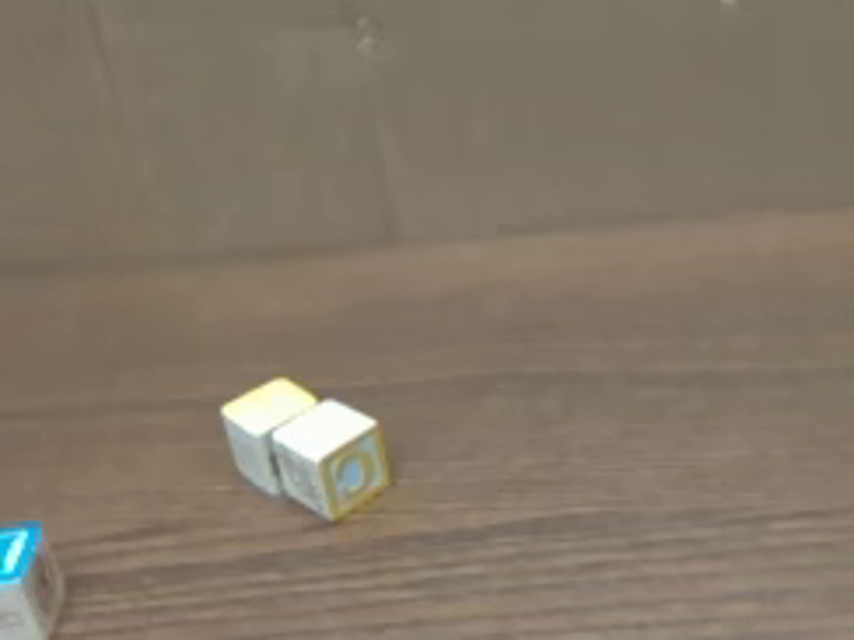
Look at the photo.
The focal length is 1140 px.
camera to the pale wooden block located at (330,445) distance pls
(in millimeters) Number only. 424
What width must the gripper clear to close on the pale wooden block located at (330,445) (millimeters)? Number only. 44
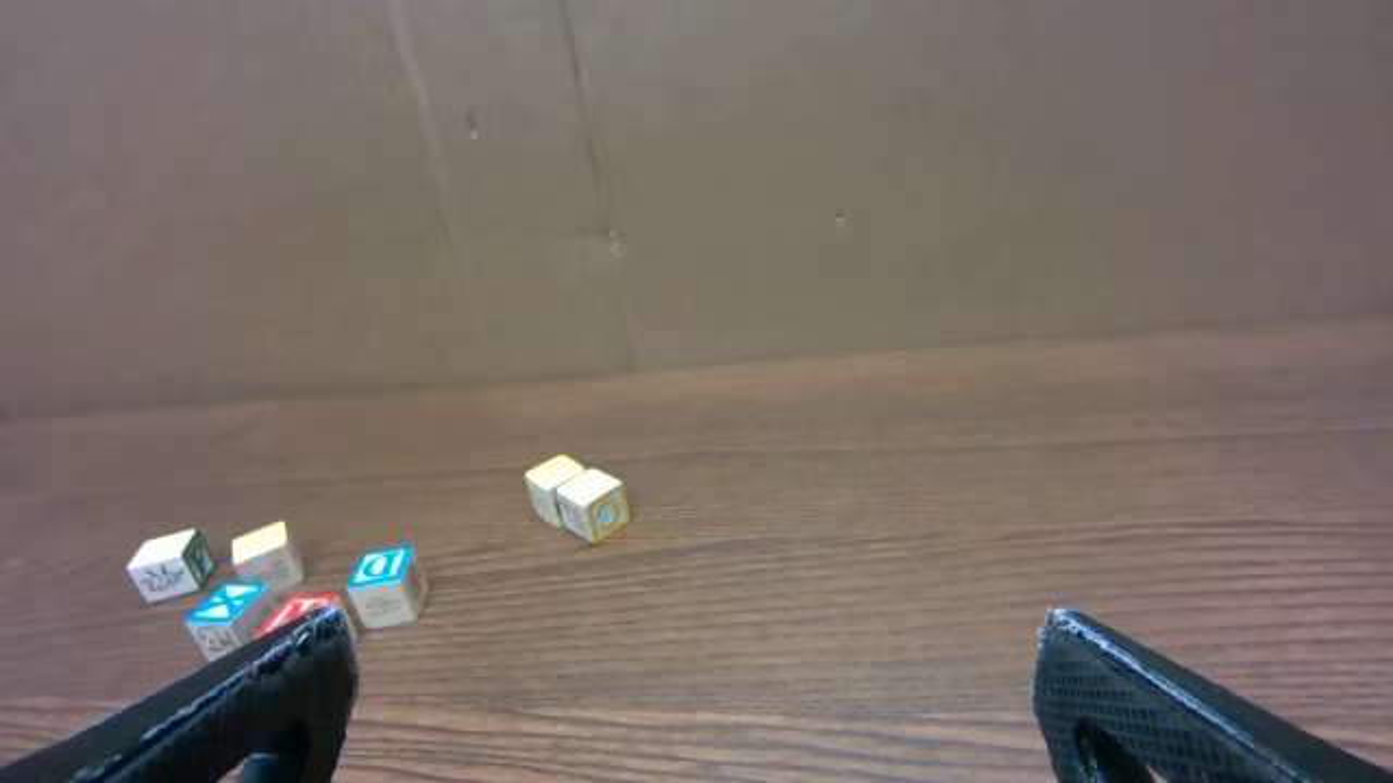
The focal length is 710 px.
camera to the pale wooden block located at (593,496) distance pls
(in millimeters) Number only. 424
